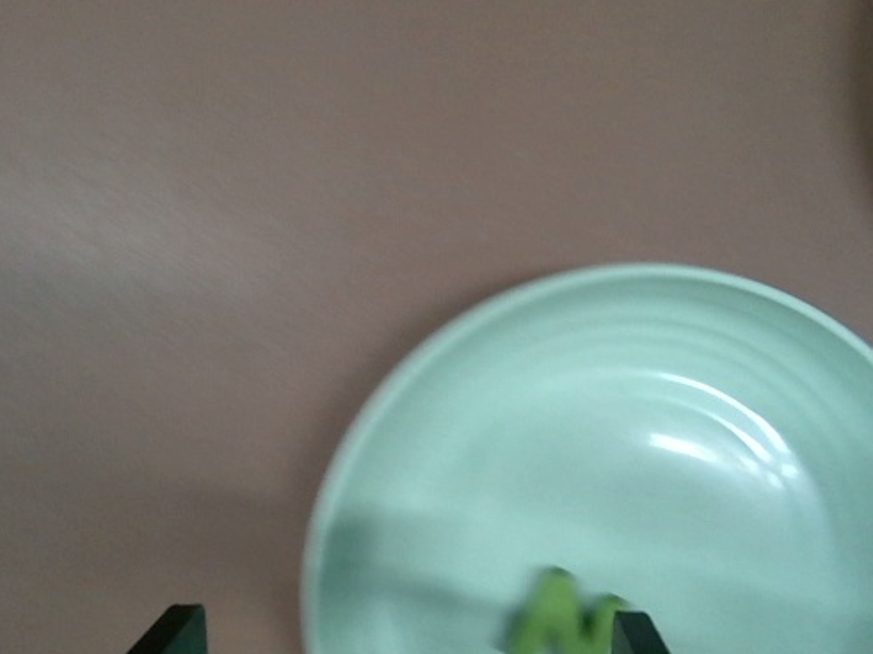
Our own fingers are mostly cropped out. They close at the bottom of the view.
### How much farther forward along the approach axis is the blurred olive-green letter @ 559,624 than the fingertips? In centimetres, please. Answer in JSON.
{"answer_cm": 4.4}

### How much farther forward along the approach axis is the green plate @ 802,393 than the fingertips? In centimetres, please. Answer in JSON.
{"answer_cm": 5.2}

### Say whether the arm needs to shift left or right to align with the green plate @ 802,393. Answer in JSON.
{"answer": "right"}

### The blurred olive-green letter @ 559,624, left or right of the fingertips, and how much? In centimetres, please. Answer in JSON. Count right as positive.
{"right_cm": 4.2}

